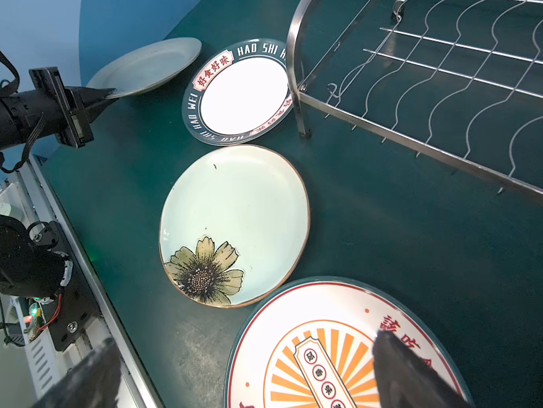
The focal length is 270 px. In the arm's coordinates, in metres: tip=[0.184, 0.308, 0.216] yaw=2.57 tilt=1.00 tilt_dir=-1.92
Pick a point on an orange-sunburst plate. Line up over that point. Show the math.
Orange-sunburst plate: pixel (322, 375)
Going straight down, the gripper lands at: (304, 356)
Offset right in the image ~ 0.014 m
Offset up in the image ~ -0.014 m
Image right, in the arm's axes = (cos(yaw), sin(yaw)) = (cos(2.57), sin(2.57)) = (-0.841, 0.541)
Image up, in the arm's axes = (-sin(yaw), cos(yaw)) = (-0.541, -0.841)
Move = offset right * image right + offset up * image up = 0.014 * (-0.841, 0.541) + (-0.014) * (-0.541, -0.841) = (-0.004, 0.019) m
Goal = tip + move = (0.184, 0.308) + (-0.004, 0.019) = (0.180, 0.327) m
Length of the move = sqrt((-0.004)**2 + 0.019**2) = 0.019 m
Already lined up (within 0.02 m)? 0.019 < 0.02, so yes
